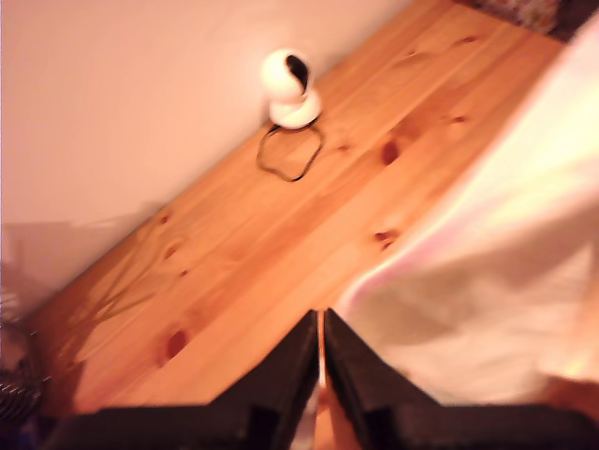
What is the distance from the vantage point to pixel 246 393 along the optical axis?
0.273 ft

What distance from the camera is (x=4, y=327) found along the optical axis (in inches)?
25.13

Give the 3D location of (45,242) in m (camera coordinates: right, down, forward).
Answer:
(-0.388, 0.013, 0.626)

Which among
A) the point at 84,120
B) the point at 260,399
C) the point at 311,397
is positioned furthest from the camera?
the point at 84,120

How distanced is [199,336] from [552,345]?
1.392 ft

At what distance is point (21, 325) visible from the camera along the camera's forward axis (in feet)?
2.181

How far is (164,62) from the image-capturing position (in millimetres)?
569

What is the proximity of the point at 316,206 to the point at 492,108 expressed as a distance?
0.963 ft

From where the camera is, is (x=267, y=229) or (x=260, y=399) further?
(x=267, y=229)

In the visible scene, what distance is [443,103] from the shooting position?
0.649 metres

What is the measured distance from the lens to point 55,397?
0.594 meters

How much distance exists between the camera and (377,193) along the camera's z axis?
0.605 meters

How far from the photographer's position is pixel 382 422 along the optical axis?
0.204 ft

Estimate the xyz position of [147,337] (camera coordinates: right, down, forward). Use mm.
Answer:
(-228, 147, 598)

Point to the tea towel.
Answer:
[487, 280]

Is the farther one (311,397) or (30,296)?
(30,296)

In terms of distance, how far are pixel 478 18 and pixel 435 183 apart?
336 mm

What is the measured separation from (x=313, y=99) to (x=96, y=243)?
1.367 ft
